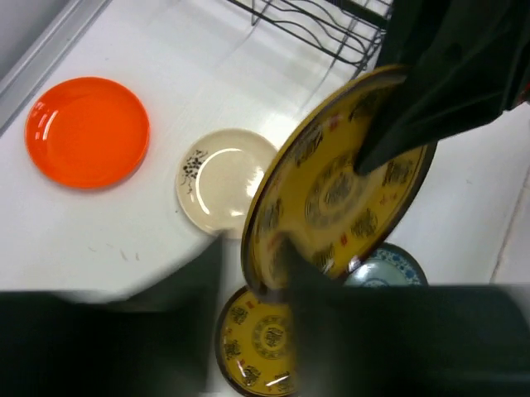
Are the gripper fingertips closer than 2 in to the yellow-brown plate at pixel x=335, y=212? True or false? False.
